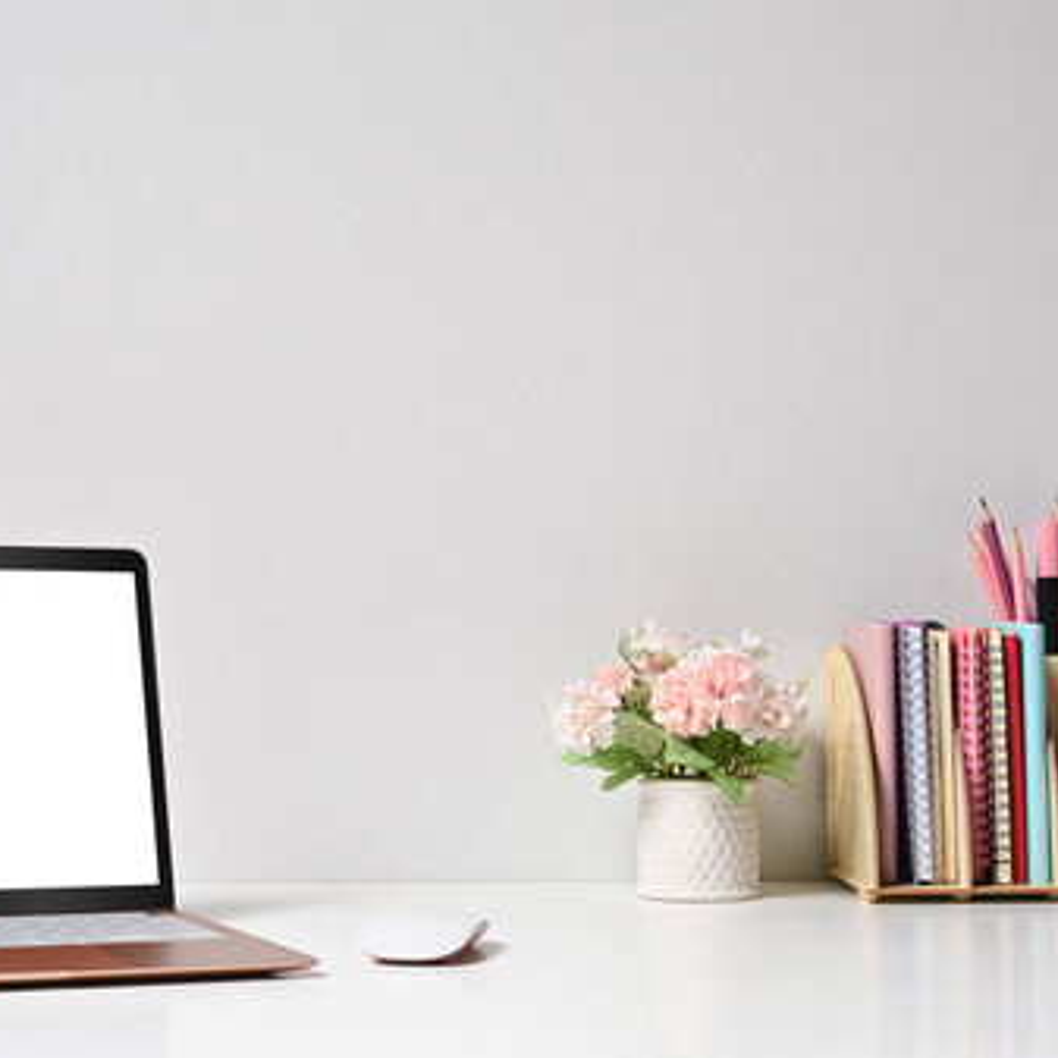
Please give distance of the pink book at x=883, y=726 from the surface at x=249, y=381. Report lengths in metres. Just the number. 0.44
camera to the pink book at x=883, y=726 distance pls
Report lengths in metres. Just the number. 1.71
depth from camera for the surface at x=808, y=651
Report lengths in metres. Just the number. 1.79
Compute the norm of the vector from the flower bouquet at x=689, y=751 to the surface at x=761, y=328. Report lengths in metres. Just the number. 0.29
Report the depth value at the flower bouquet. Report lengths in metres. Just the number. 1.69
